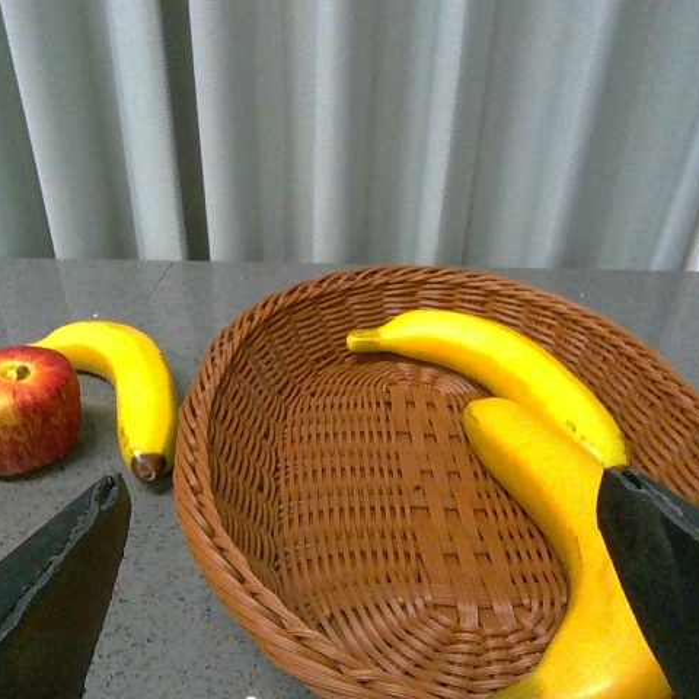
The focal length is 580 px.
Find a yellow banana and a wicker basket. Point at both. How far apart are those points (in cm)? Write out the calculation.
Yellow banana: pixel (484, 350), depth ≈ 37.6 cm
Wicker basket: pixel (348, 527), depth ≈ 28.4 cm
Difference in the image plane ≈ 13.0 cm
Depth difference = 37.6 - 28.4 = 9.2 cm
Total distance = sqrt(difference in the image plane^2 + depth difference^2) = sqrt(13.0^2 + 9.2^2) = 15.9 cm
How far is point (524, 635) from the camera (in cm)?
23.4
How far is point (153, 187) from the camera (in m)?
0.610
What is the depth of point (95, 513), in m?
0.086
